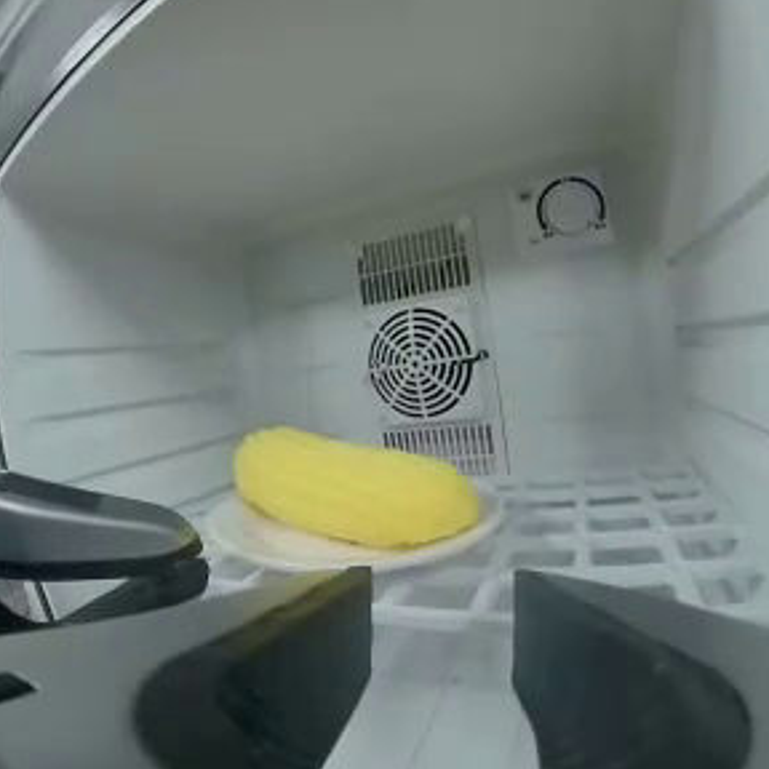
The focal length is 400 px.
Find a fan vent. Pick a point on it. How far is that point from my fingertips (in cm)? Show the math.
Where the fingertips would meet: pixel (420, 560), depth ≈ 10.7 cm
Fan vent: pixel (431, 263), depth ≈ 28.3 cm
Ahead = object depth − fingertip depth = 28.3 − 10.7 = 17.6 cm
Right of the fingertips ≈ -0.3 cm
Down from the fingertips ≈ -13.0 cm
Total distance = √(ahead² + right² + down²) = √(17.6² + (-0.3)² + (-13.0)²) = 21.9 cm
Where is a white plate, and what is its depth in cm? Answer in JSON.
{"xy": [233, 522], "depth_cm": 18.5}
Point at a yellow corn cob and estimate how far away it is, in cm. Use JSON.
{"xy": [383, 497], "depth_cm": 15.6}
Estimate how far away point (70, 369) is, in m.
0.194
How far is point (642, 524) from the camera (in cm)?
16.4
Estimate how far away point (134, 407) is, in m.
0.235
